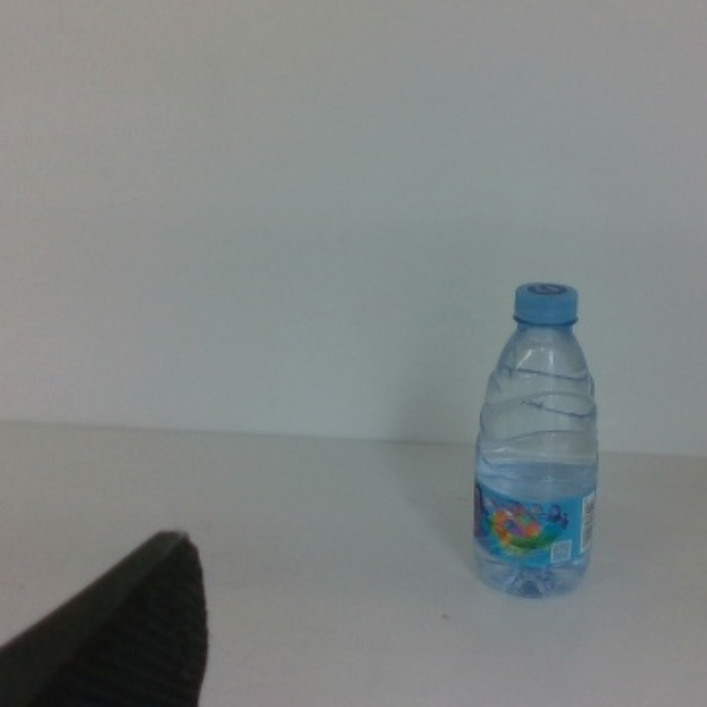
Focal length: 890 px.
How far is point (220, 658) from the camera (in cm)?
43.2
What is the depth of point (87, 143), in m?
0.630
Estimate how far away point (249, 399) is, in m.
0.684
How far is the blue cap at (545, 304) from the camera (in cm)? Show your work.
Physical size: about 3.1 cm
Edge pixels: (514, 304), (577, 304)
Apparent size = 577 - 514 = 63 px
Depth = focal length * physical size / apparent size = 890 * 3.1 / 63 = 43.8 cm
